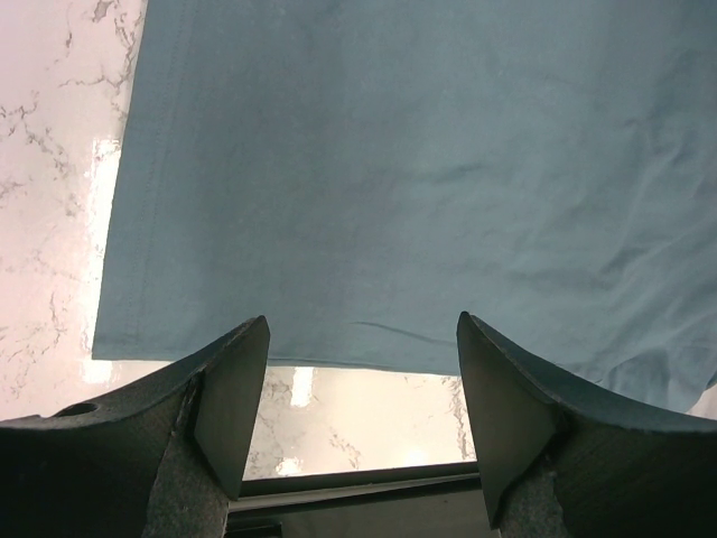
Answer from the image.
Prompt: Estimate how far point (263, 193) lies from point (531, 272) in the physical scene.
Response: Approximately 22.3 centimeters

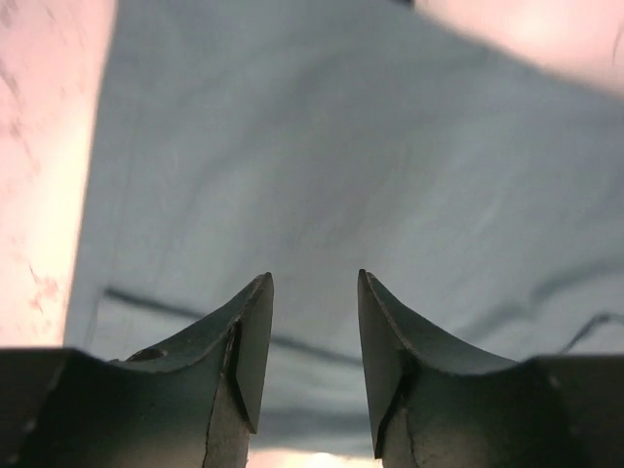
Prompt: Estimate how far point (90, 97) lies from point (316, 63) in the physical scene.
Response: Approximately 13.4 centimeters

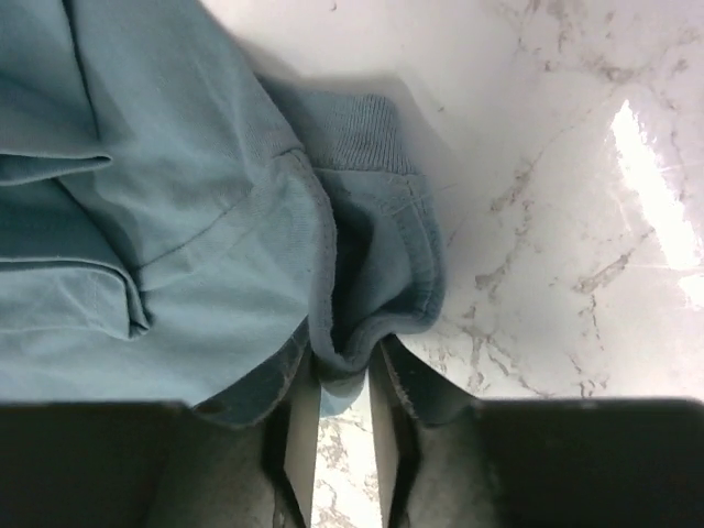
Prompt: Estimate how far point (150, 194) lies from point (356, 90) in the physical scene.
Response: Approximately 9.2 centimeters

